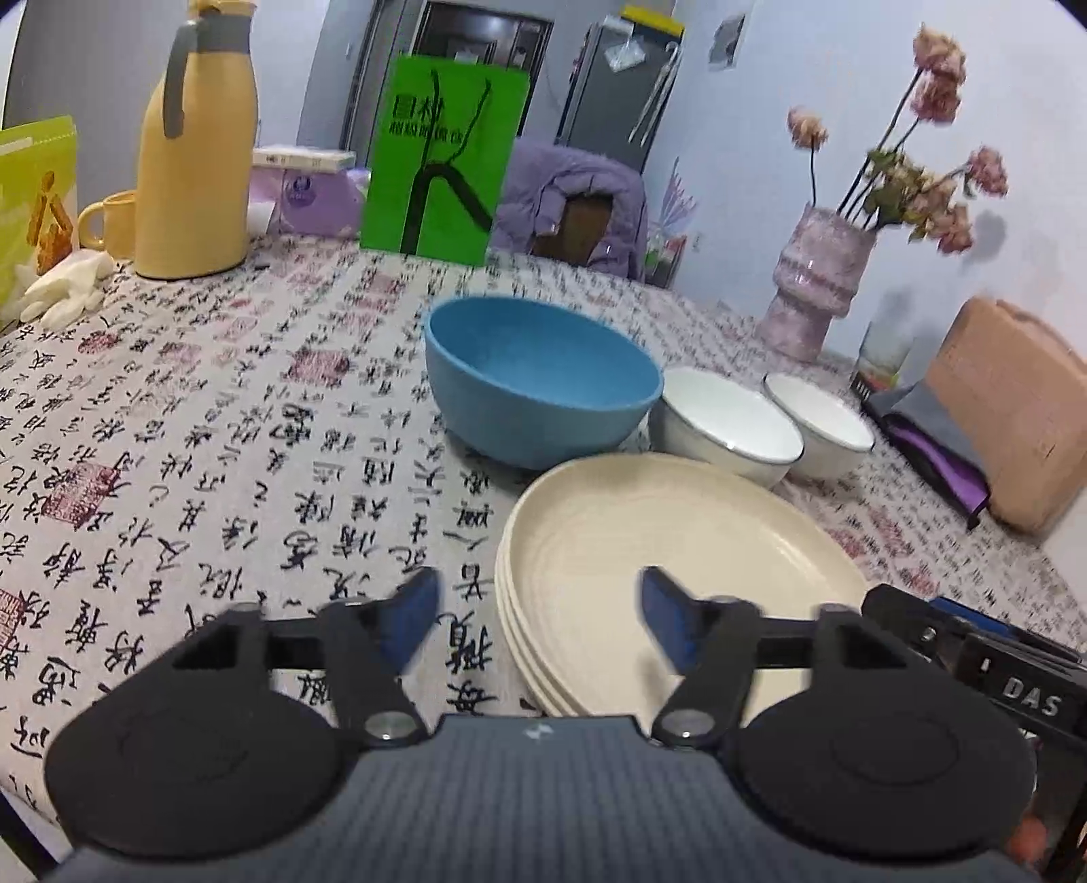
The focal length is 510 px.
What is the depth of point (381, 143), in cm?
55.1
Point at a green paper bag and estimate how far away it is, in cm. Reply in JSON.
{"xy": [450, 117], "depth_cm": 53.9}
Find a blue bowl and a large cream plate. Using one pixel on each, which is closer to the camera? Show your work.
Blue bowl: at (537, 350), depth ≈ 37.6 cm
Large cream plate: at (598, 519), depth ≈ 27.3 cm
Compare the depths: 27.3 < 37.6
Answer: large cream plate
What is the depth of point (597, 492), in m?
0.280
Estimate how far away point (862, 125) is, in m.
0.976
